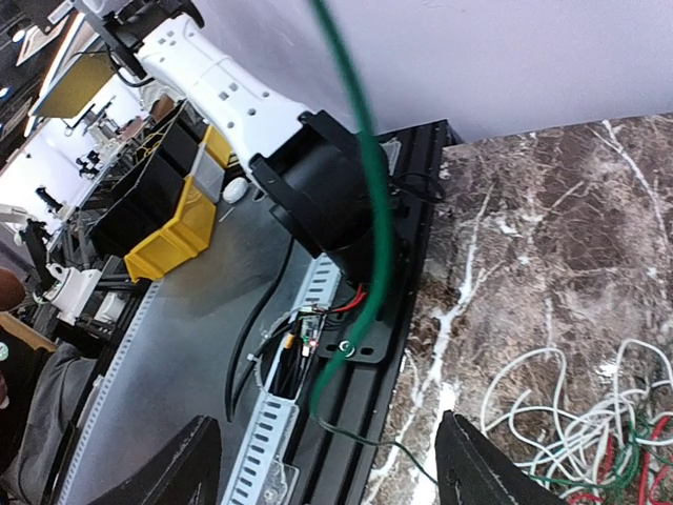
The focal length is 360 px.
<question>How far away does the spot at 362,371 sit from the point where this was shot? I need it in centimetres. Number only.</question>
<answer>28.0</answer>
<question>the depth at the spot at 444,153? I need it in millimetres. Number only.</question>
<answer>384</answer>
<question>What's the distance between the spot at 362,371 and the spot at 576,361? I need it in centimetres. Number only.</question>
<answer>16.4</answer>
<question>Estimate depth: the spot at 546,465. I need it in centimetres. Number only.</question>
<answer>16.3</answer>
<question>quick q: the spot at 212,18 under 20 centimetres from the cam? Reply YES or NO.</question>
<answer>NO.</answer>
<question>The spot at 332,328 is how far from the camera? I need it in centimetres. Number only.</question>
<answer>31.3</answer>
